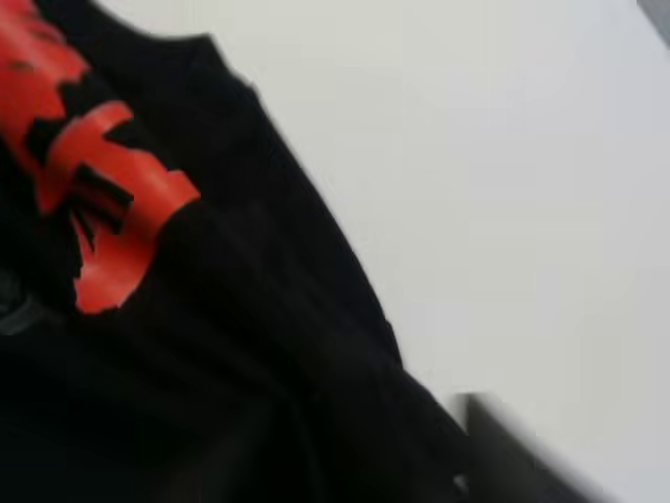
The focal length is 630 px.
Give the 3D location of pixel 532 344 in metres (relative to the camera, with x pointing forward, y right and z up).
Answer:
(0.266, 0.084, -0.037)

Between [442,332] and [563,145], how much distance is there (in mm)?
115

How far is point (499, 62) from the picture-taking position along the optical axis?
0.925ft

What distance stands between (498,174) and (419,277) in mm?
64

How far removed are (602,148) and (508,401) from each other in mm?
136

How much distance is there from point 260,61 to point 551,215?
14.6 cm

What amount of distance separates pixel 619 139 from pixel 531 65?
0.063m

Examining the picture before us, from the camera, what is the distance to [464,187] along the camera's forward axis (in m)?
0.261

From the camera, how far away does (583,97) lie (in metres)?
0.307

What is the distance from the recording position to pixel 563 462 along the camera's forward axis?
0.264 metres

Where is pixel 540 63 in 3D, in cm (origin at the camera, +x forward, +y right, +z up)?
(29.5, 9.7, 9.0)

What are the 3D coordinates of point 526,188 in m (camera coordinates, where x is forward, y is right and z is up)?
(0.278, 0.085, 0.030)

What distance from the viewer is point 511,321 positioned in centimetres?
26.2

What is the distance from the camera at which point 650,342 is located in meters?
0.302

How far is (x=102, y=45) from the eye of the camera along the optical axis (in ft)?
0.648

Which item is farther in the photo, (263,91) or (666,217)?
(666,217)

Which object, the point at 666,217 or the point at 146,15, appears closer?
the point at 146,15

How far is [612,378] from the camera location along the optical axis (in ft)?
0.938

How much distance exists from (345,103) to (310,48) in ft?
0.077

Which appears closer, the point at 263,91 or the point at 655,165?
the point at 263,91

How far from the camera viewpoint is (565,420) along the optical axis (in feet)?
0.879
